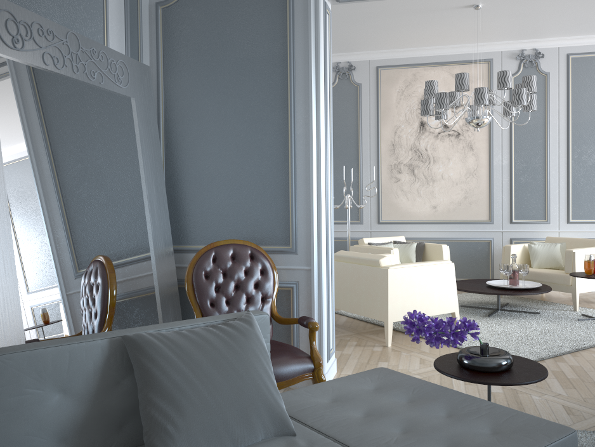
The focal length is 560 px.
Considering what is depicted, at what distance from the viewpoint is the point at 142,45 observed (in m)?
3.13

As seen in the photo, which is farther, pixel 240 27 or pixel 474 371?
pixel 240 27

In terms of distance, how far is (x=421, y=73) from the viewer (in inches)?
252

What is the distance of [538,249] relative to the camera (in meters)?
5.64

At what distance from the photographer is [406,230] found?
257 inches

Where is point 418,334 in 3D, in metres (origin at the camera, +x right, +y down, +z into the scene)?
(0.45, 0.41, 2.08)

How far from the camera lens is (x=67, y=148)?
2365 mm

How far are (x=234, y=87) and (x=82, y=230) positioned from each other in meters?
1.22

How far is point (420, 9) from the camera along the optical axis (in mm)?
5039

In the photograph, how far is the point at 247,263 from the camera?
2.93 metres

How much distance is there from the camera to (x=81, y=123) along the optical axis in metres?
2.48

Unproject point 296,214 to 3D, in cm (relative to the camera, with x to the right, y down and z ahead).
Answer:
(-1, -5, 308)

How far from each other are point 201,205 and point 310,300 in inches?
32.3

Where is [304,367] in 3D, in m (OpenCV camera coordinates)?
(0.03, 0.66, 2.61)

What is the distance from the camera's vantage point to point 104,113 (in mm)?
2672

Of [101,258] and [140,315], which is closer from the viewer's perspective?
[101,258]

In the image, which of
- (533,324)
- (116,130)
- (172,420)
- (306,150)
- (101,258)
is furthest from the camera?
(533,324)

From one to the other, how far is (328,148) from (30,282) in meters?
1.68

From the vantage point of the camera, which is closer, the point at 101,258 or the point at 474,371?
the point at 474,371

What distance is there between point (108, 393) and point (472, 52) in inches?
231

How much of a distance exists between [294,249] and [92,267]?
108 centimetres

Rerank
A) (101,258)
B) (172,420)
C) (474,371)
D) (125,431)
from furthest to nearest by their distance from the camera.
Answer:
(101,258) > (474,371) > (125,431) > (172,420)

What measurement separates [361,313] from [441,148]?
290cm
